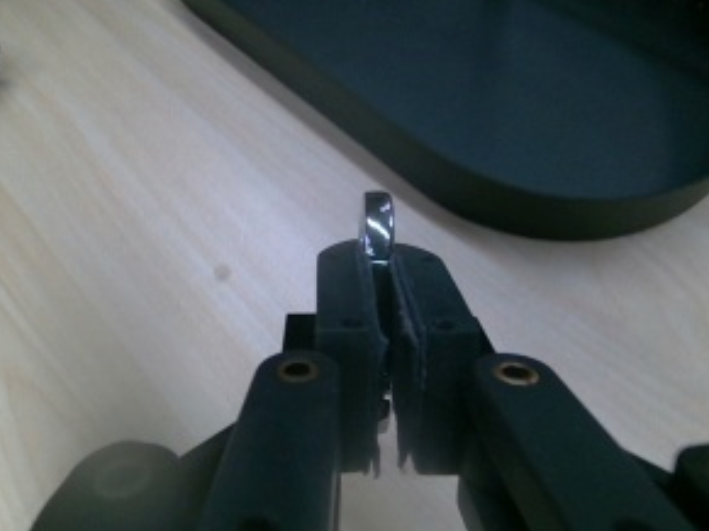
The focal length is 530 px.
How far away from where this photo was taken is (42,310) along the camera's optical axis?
0.627 feet

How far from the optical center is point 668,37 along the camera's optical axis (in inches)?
8.77

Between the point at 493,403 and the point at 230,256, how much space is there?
0.478 ft

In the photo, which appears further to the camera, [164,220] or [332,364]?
[164,220]

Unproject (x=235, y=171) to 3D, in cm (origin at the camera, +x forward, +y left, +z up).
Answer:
(21.2, 4.9, 3.8)

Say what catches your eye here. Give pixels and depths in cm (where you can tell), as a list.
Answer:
- small shiny metal ring [373,222]
- black oval tray [546,215]: 17.4 cm

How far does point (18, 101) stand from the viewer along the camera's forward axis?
0.238 m

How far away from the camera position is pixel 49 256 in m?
0.200

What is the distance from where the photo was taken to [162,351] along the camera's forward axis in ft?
0.597

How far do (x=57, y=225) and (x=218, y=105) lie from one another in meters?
0.083

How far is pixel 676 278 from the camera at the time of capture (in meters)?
0.182

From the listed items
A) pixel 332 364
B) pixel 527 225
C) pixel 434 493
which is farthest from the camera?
pixel 527 225

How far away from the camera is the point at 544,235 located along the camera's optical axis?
187 mm

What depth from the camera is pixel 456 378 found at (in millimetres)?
78

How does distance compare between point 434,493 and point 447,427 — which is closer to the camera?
point 447,427

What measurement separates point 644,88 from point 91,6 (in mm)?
263

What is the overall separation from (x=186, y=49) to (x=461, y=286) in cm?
16.9

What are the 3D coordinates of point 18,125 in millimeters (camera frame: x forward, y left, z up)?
(231, 153, 64)
